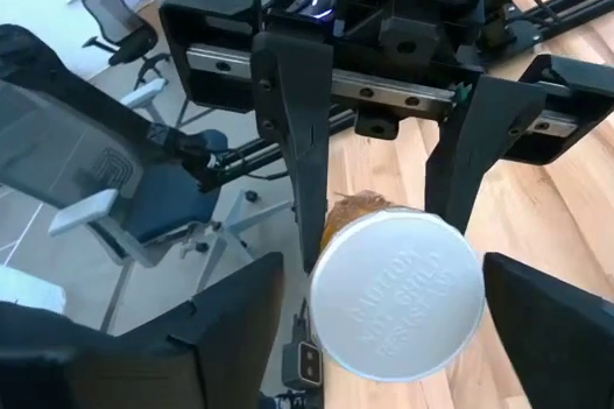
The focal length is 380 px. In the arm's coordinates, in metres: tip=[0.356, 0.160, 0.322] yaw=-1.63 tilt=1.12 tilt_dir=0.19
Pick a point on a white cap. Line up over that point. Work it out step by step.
White cap: at (397, 295)
Where the gripper would land: (388, 265)
Offset right in the picture ≈ 0.004 m
Offset up in the picture ≈ -0.012 m
Picture right, in the arm's axes = (cos(yaw), sin(yaw)) = (cos(-1.63), sin(-1.63)) = (-0.059, -0.998)
Picture up, in the arm's axes = (-sin(yaw), cos(yaw)) = (0.998, -0.059)
Move = offset right × picture right + offset up × picture up = 0.004 × (-0.059, -0.998) + (-0.012) × (0.998, -0.059) = (-0.012, -0.003) m
Target = tip + move = (0.356, 0.160) + (-0.012, -0.003) = (0.344, 0.157) m
Distance to move = √((-0.012)² + (-0.003)²) = 0.012 m
Already lined up (within 0.02 m)? 0.012 < 0.02, so yes
